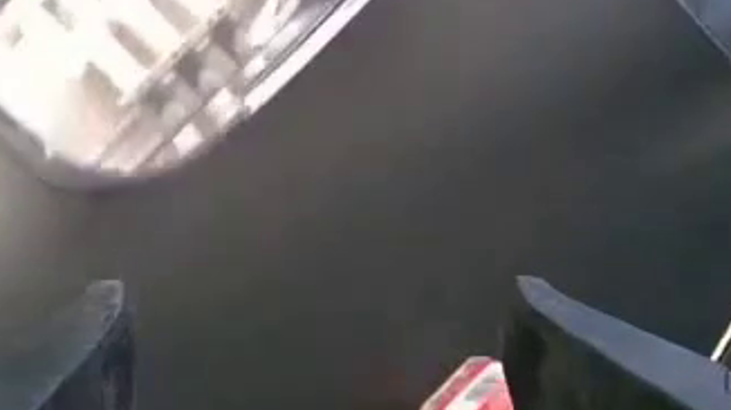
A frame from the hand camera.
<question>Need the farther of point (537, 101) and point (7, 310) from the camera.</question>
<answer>Point (537, 101)</answer>
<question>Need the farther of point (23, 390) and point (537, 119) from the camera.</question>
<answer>Point (537, 119)</answer>
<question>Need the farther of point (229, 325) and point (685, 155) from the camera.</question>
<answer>Point (685, 155)</answer>
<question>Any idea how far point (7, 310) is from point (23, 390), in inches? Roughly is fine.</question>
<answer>8 inches</answer>
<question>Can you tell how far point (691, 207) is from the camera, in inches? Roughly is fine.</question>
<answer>16 inches</answer>
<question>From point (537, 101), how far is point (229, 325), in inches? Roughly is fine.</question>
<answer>7 inches</answer>
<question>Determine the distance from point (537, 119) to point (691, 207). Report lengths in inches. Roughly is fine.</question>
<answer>4 inches</answer>
